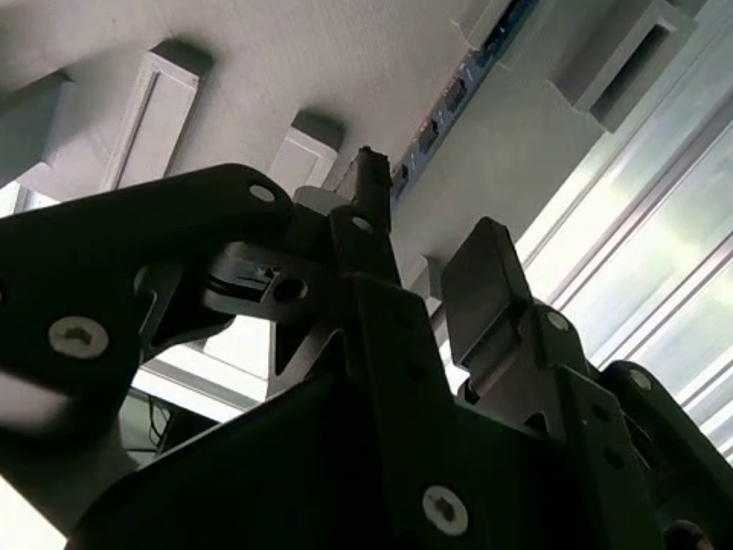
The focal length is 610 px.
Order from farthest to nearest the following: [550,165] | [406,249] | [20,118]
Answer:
[406,249], [550,165], [20,118]

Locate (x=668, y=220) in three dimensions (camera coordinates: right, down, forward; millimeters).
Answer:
(110, -20, 216)

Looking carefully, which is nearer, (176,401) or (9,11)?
(9,11)

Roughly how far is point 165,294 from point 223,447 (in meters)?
0.033

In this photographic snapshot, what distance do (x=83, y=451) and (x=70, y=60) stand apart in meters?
0.163

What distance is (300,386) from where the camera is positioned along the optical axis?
0.082 metres

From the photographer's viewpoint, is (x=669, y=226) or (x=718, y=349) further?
(x=718, y=349)

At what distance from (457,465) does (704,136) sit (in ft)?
0.579

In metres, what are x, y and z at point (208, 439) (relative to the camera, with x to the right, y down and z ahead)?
(-0.018, 0.018, 0.069)

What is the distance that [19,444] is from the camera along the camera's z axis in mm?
67

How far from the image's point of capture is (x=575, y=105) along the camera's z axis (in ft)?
0.552

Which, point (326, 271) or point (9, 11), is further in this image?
point (9, 11)

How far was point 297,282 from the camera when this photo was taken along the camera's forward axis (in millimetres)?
108

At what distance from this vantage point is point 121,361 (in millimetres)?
70

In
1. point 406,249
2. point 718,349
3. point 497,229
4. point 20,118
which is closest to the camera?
point 497,229

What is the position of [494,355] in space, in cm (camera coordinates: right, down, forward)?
(2.6, 1.6, 12.2)

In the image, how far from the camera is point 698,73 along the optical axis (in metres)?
0.186

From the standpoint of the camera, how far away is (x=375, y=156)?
14.9 centimetres

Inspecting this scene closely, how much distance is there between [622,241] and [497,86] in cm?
7.9

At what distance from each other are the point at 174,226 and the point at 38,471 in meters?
0.040

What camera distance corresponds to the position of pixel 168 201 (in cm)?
9.7

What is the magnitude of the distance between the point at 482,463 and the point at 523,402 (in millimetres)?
27

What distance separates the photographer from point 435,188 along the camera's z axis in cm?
20.8
